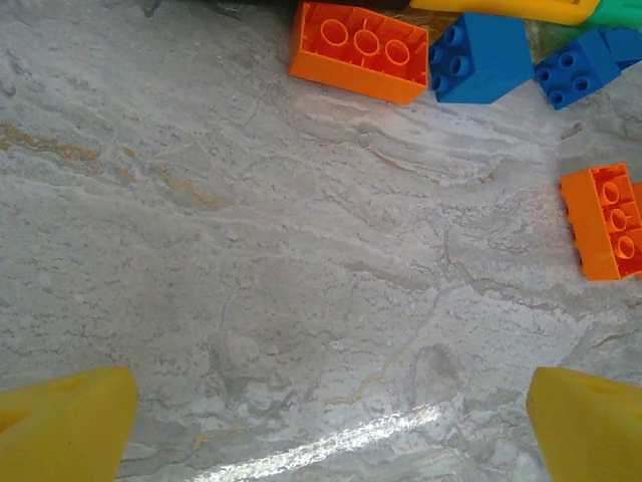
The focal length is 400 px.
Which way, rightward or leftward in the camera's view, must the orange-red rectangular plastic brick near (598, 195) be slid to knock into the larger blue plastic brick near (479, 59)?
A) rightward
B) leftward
B)
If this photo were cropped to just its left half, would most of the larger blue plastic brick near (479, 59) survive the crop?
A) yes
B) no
B)
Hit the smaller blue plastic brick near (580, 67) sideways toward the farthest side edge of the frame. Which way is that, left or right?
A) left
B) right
A)
